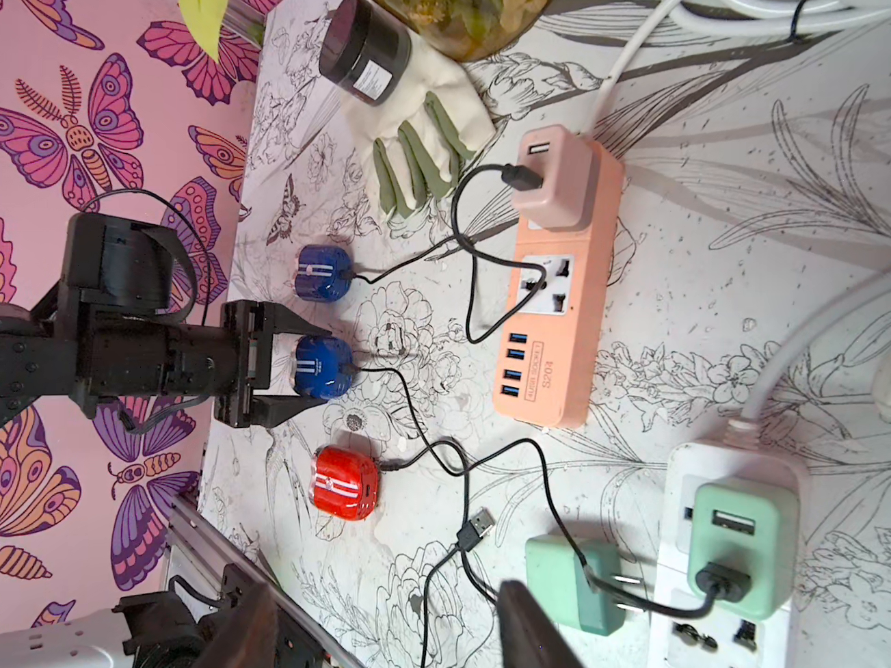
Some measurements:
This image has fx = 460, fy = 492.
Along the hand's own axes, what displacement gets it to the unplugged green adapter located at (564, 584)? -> Right: 9.8 cm, down: 13.5 cm and forward: 11.1 cm.
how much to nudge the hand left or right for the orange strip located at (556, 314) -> Right: 10.0 cm.
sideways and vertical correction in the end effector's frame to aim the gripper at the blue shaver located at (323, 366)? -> Left: 6.0 cm and down: 11.8 cm.
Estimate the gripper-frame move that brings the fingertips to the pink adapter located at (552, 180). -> Right: 8.3 cm, up: 5.4 cm and forward: 18.2 cm.
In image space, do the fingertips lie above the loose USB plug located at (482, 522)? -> No.
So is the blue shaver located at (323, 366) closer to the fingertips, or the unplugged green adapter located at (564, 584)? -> The unplugged green adapter.
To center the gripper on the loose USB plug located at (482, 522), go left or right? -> Right.
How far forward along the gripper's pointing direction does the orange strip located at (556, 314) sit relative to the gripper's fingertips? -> 19.0 cm.
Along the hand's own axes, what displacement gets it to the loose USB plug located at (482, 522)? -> Right: 6.7 cm, down: 16.0 cm and forward: 17.8 cm.
